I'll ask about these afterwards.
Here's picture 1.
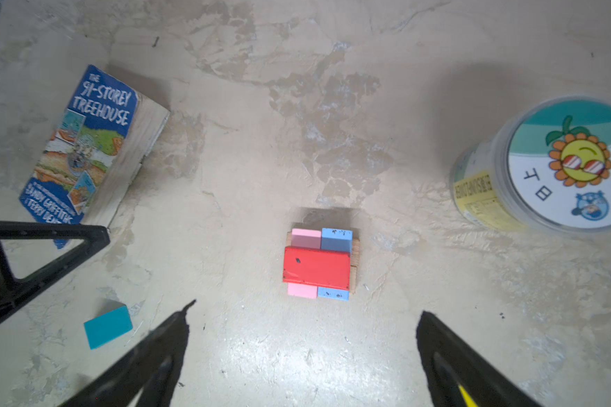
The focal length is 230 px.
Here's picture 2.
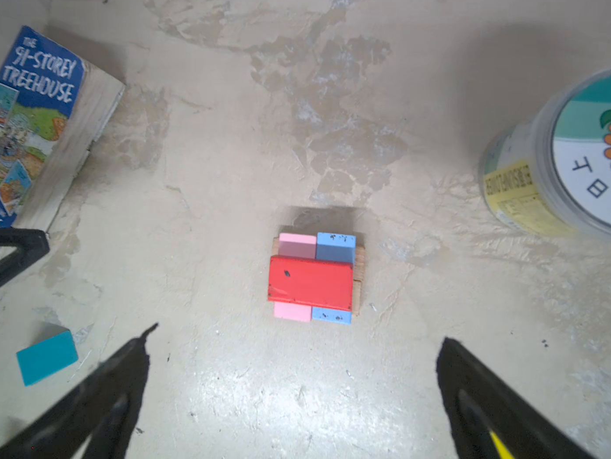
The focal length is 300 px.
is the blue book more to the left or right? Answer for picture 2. left
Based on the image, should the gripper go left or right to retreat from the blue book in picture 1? right
